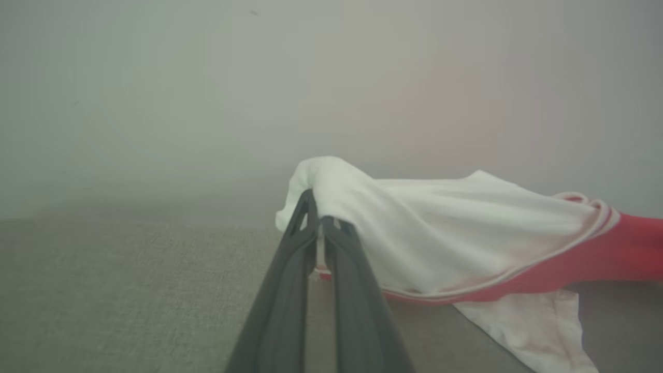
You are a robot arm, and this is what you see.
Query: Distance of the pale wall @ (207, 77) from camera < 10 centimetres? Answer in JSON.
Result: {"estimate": false}
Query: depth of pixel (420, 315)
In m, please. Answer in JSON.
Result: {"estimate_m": 0.195}
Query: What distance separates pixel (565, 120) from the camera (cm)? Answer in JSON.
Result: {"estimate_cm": 32.3}
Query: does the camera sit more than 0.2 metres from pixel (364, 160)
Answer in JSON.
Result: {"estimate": true}
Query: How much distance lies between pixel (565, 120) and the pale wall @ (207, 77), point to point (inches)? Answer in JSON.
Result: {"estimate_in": 18.3}
